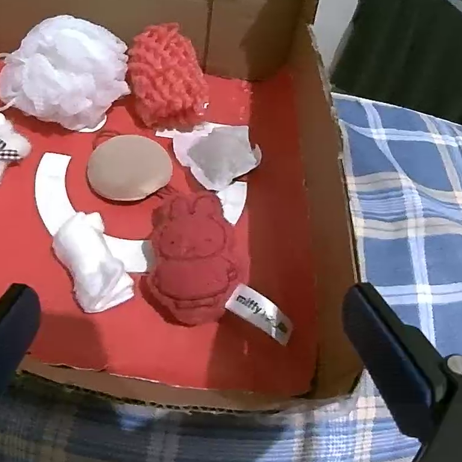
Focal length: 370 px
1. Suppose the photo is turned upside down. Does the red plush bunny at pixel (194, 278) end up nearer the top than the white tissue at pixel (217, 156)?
Yes
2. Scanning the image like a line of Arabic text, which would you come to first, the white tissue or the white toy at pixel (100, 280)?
The white tissue
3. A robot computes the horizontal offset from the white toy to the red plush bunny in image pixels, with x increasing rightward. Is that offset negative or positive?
Positive
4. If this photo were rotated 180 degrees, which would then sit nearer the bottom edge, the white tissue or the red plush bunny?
The white tissue
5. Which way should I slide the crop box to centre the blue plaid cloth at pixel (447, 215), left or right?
Right
